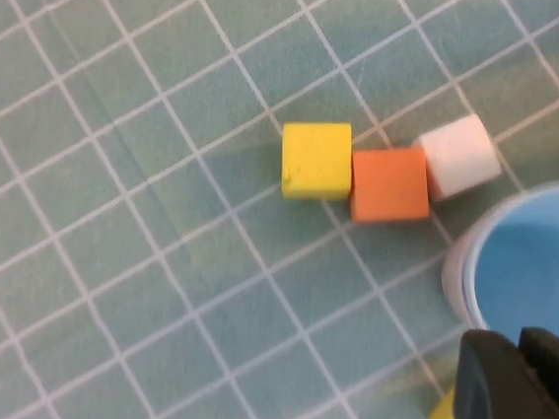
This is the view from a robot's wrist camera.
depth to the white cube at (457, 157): 310 mm
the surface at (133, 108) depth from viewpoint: 367 mm
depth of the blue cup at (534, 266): 312 mm
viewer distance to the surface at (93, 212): 356 mm
